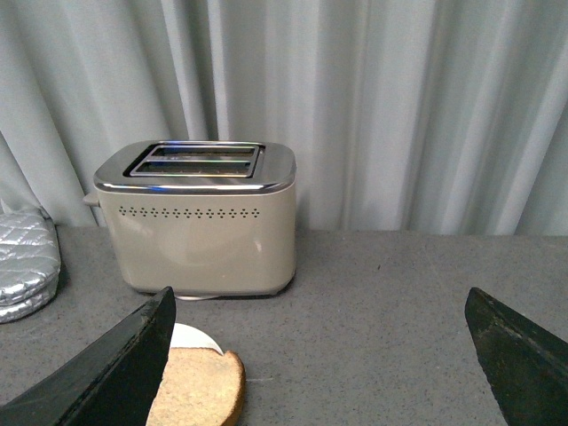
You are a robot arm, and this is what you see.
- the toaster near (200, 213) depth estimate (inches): 16.3
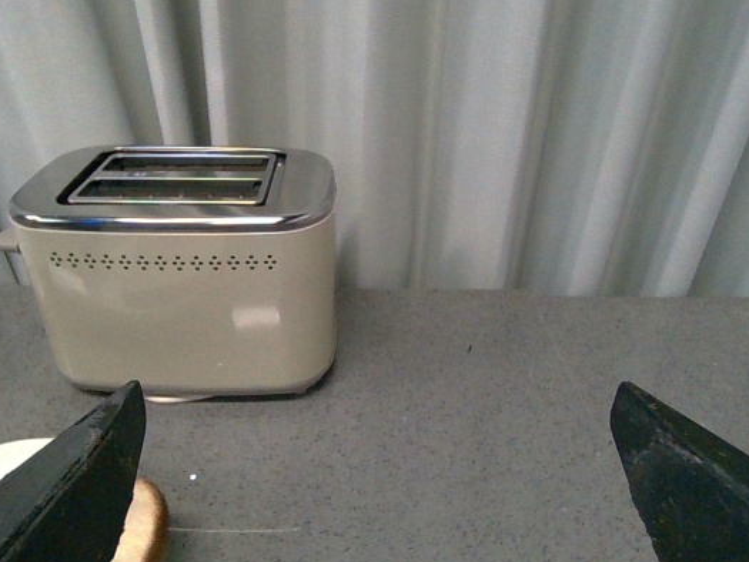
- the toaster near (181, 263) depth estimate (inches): 16.3
